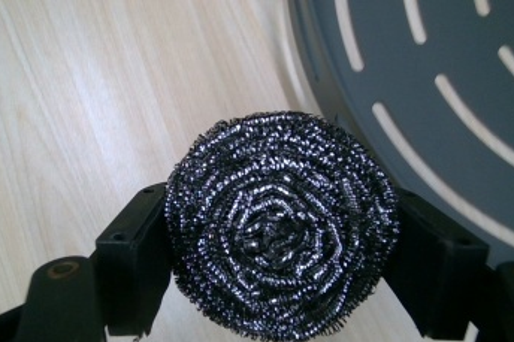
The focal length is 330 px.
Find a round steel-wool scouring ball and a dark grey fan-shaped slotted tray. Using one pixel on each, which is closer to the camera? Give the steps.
Round steel-wool scouring ball: at (280, 197), depth ≈ 7.5 cm
Dark grey fan-shaped slotted tray: at (432, 72), depth ≈ 18.7 cm
Compare the depths: 7.5 < 18.7
Closer: round steel-wool scouring ball
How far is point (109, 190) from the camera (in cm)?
18.9
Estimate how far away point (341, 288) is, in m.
0.076
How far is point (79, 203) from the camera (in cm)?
18.9
